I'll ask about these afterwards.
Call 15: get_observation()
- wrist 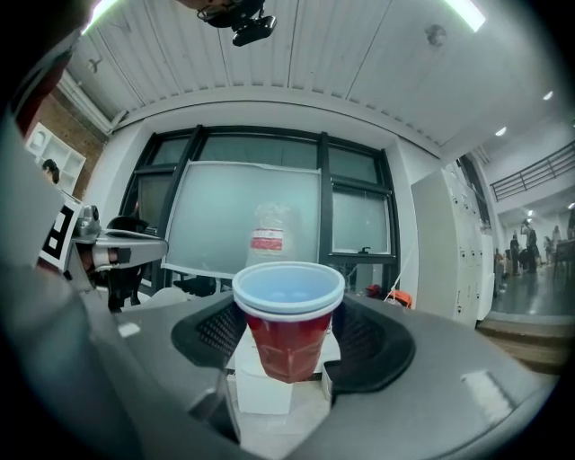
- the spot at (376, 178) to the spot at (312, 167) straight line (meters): 0.95
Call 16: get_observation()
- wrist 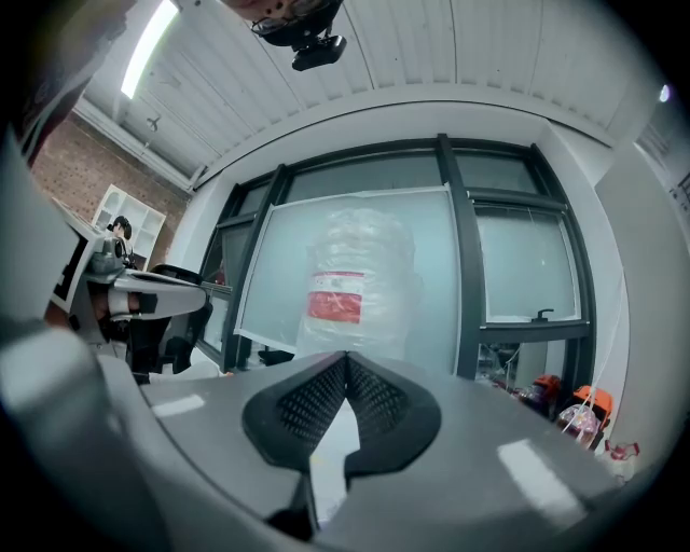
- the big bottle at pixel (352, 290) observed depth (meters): 0.31
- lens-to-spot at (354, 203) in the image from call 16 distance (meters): 1.20
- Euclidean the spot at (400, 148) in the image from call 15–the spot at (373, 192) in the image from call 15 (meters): 0.74
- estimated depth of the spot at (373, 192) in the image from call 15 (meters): 1.47
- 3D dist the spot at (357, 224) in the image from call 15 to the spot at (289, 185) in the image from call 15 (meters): 0.85
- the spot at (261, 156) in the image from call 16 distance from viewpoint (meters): 1.53
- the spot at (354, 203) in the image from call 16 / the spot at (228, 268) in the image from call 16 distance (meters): 1.50
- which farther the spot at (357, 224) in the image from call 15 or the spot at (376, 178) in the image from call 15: spot at (376, 178) in the image from call 15
